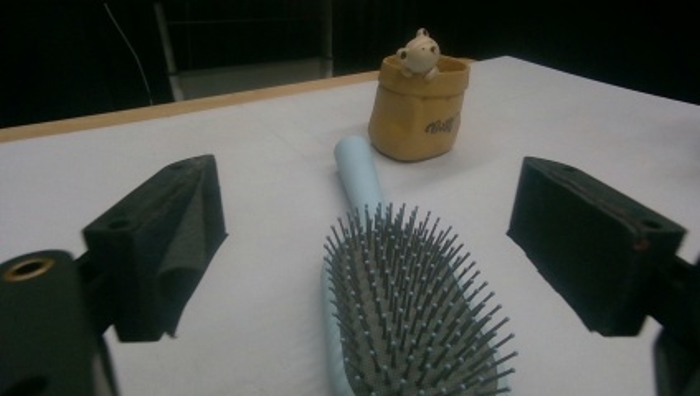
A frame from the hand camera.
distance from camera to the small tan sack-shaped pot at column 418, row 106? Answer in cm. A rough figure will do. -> 29 cm.
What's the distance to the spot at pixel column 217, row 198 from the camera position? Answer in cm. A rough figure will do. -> 10 cm from the camera.
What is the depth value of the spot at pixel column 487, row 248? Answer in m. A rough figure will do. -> Roughly 0.23 m from the viewpoint.
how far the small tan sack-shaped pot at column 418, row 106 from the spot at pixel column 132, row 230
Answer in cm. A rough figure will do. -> Just about 26 cm.
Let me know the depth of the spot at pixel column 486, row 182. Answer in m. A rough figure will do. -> It's roughly 0.30 m from the lens.
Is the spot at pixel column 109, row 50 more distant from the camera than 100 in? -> Nope.
